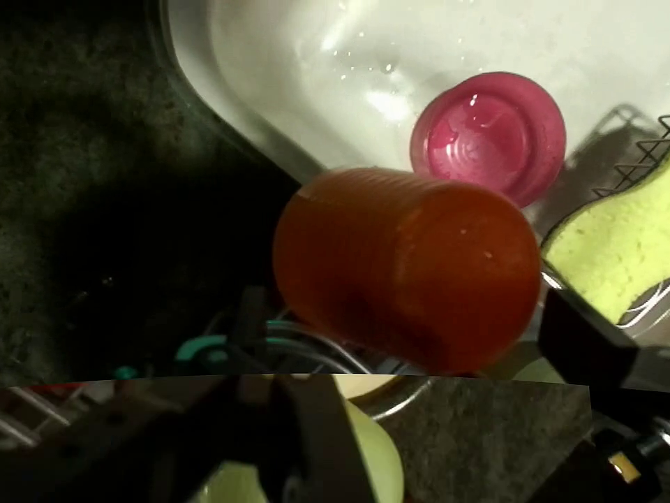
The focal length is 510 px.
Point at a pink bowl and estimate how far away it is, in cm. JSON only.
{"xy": [490, 137], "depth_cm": 47.6}
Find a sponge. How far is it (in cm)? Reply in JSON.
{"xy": [650, 224], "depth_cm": 32.8}
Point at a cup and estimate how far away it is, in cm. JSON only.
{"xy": [413, 266], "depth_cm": 14.2}
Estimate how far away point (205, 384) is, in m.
0.108
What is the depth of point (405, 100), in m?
0.475
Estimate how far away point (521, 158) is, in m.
0.478
